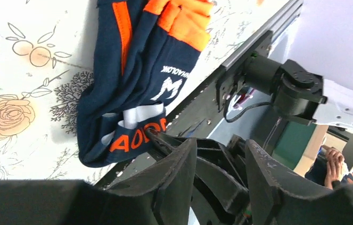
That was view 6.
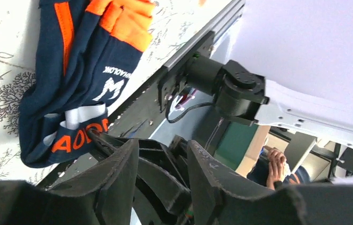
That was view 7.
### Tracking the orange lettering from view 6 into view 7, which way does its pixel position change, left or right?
Left

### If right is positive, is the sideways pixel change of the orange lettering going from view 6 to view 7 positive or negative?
Negative

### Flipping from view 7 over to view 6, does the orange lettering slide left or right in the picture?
Right

